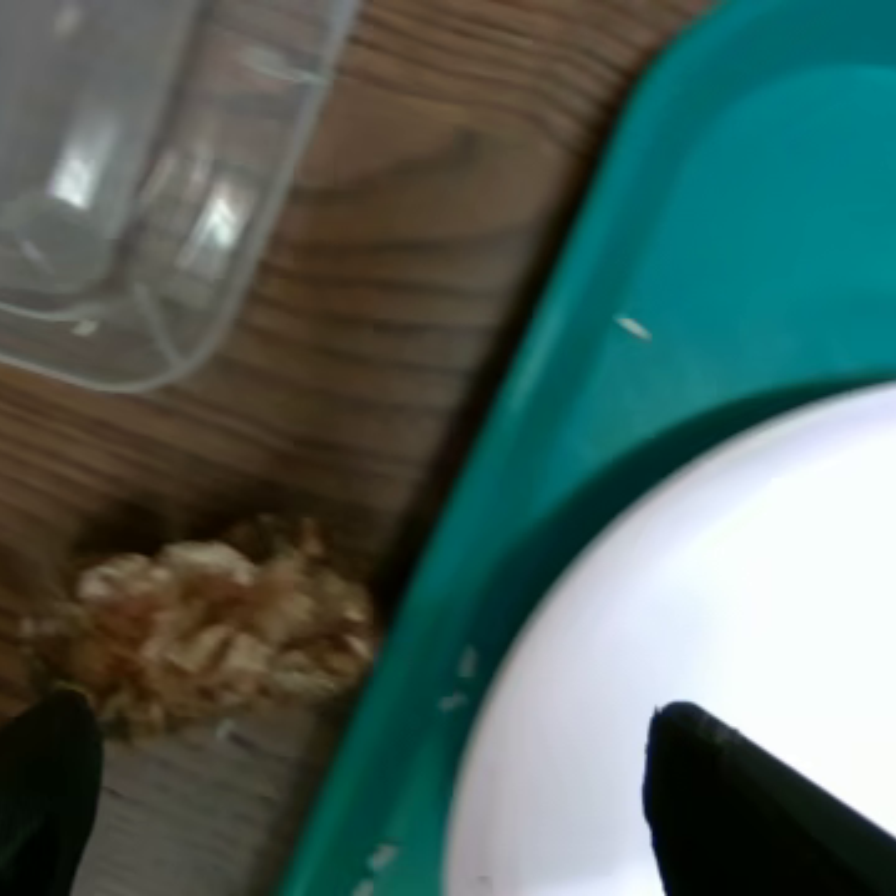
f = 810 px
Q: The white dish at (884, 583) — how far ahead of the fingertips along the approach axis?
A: About 0.060 m.
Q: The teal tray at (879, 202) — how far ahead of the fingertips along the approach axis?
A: About 0.091 m.
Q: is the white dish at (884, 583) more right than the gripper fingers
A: Yep.
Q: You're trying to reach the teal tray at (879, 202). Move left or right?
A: Right.
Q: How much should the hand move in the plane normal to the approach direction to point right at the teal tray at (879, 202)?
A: Right by 0.099 m; up by 0.047 m.
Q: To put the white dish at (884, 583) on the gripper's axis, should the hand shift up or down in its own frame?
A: Down.
